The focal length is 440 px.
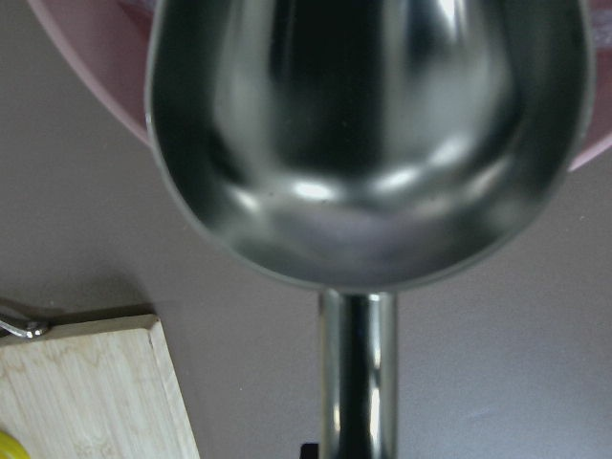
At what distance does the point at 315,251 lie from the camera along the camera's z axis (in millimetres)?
116

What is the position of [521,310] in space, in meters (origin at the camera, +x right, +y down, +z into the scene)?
(0.117, 0.045, 0.241)

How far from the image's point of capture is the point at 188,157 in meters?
0.120

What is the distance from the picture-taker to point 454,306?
24.1cm

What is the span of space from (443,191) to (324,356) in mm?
54

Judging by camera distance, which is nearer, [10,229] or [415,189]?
[415,189]

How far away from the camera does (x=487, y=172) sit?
0.119m

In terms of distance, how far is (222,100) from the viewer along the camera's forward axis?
0.124m

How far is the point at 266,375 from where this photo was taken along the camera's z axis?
0.255 metres

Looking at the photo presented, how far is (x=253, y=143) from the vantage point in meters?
0.124

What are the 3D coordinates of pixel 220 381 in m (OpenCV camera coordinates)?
(-0.050, 0.089, 0.257)

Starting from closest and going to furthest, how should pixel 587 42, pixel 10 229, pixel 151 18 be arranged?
pixel 587 42, pixel 151 18, pixel 10 229

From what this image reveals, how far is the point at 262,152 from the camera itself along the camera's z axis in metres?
0.124

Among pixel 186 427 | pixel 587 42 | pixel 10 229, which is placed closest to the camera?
pixel 587 42

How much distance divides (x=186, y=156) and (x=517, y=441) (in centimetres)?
26.4

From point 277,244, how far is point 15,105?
17.4 cm

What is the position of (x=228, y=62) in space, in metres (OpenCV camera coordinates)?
(-0.022, -0.046, 0.123)

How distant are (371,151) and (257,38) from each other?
45 mm

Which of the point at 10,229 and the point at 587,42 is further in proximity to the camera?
the point at 10,229

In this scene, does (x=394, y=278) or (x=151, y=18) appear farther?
(x=151, y=18)

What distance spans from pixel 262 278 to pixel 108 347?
0.088 metres

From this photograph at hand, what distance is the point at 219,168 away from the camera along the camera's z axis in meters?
0.123

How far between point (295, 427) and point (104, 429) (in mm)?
108
